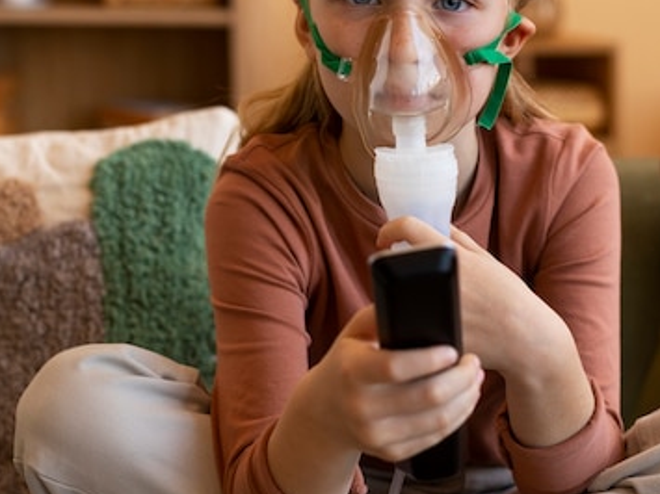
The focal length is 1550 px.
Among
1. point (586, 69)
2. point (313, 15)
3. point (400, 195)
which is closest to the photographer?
point (400, 195)

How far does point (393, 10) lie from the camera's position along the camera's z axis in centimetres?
124

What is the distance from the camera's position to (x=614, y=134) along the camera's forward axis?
3.71 m

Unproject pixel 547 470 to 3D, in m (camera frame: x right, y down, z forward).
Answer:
(0.18, 0.18, 1.25)

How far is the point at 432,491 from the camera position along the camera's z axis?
1.46m

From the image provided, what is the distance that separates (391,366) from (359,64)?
32 cm

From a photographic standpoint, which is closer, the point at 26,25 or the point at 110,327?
the point at 110,327

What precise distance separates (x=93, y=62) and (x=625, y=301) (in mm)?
2674

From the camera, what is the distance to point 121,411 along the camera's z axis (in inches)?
53.4

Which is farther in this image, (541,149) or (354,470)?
(541,149)

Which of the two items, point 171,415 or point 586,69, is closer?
point 171,415

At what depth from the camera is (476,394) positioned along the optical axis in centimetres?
107

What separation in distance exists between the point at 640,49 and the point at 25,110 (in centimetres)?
164

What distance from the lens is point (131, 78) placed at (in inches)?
162

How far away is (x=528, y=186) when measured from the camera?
1434mm

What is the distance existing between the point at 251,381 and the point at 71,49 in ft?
9.65

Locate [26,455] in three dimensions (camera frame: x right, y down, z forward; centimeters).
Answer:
(-26, 18, 136)

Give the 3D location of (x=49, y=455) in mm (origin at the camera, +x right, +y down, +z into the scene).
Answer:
(-240, 179, 1348)

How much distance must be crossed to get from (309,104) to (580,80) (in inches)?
100

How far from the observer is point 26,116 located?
163 inches

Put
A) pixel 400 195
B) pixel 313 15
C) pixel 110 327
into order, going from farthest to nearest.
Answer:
pixel 110 327
pixel 313 15
pixel 400 195

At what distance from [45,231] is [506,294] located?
0.68 meters

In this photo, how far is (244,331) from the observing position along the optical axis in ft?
4.39
